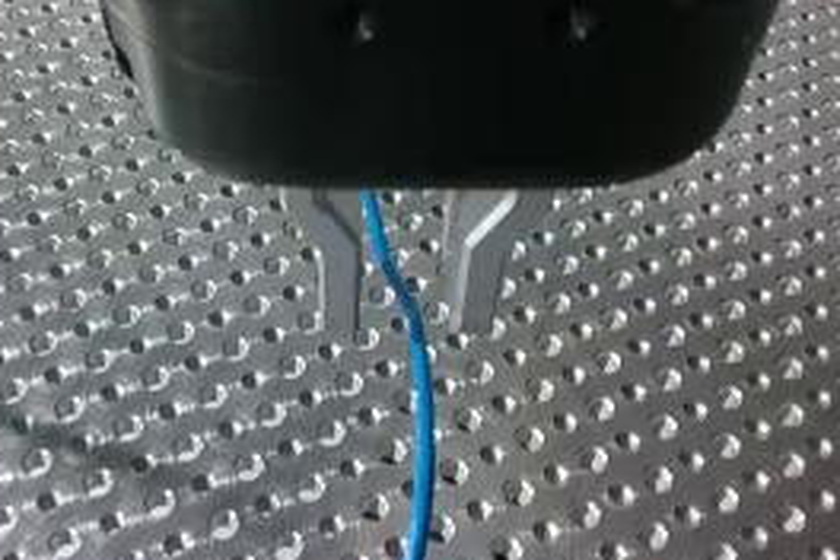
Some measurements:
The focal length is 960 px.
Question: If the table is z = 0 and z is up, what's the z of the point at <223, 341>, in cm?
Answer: 0.0

